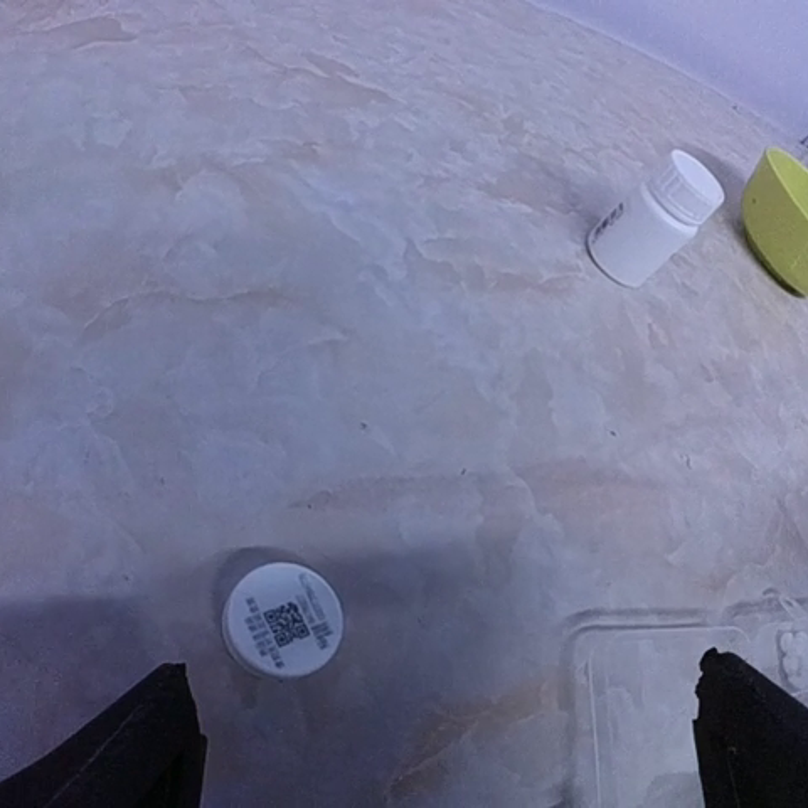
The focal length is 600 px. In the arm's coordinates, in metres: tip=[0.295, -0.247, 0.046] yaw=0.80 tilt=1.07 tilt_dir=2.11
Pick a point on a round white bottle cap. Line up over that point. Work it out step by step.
Round white bottle cap: at (281, 621)
Spot straight below the gripper: (372, 709)
Offset right in the image ≈ -0.024 m
Offset up in the image ≈ 0.017 m
Image right, in the arm's axes = (cos(yaw), sin(yaw)) = (cos(0.80), sin(0.80)) = (0.697, 0.717)
Image up, in the arm's axes = (-sin(yaw), cos(yaw)) = (-0.717, 0.697)
Move = offset right · image right + offset up · image up = -0.024 · (0.697, 0.717) + 0.017 · (-0.717, 0.697) = (-0.029, -0.005) m
New position = tip + move = (0.295, -0.247) + (-0.029, -0.005) = (0.266, -0.252) m
Distance to move = √((-0.029)² + (-0.005)²) = 0.029 m
Lined up before the move (within 0.02 m)? 0.029 ≥ 0.02, so no
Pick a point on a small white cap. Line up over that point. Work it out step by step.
Small white cap: at (682, 186)
Spot straight below the gripper: (372, 709)
Offset right in the image ≈ 0.095 m
Offset up in the image ≈ 0.172 m
Image right, in the arm's axes = (cos(yaw), sin(yaw)) = (cos(0.80), sin(0.80)) = (0.697, 0.717)
Image up, in the arm's axes = (-sin(yaw), cos(yaw)) = (-0.717, 0.697)
Move = offset right · image right + offset up · image up = 0.095 · (0.697, 0.717) + 0.172 · (-0.717, 0.697) = (-0.057, 0.188) m
New position = tip + move = (0.295, -0.247) + (-0.057, 0.188) = (0.238, -0.059) m
Distance to move = √((-0.057)² + 0.188²) = 0.196 m
Lined up before the move (within 0.02 m)? 0.196 ≥ 0.02, so no
